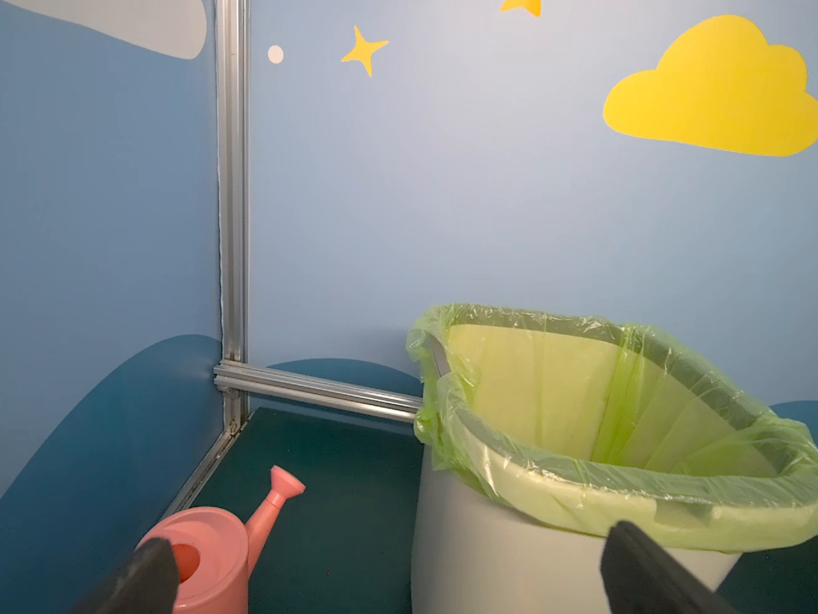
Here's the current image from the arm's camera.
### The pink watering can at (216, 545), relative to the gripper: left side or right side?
Left

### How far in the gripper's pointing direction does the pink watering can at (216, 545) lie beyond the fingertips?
18.7 centimeters

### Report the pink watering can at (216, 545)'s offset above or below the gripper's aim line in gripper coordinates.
Down by 25.3 centimeters

